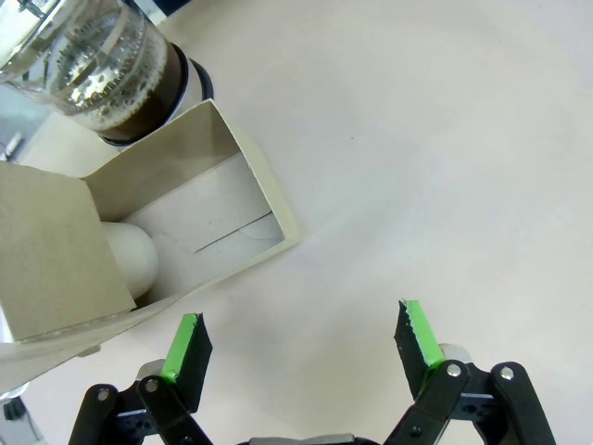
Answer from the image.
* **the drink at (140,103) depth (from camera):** 19 centimetres
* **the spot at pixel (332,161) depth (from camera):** 24 centimetres
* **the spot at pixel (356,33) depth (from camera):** 25 centimetres
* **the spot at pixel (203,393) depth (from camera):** 24 centimetres
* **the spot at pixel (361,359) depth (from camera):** 23 centimetres
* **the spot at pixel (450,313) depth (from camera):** 22 centimetres
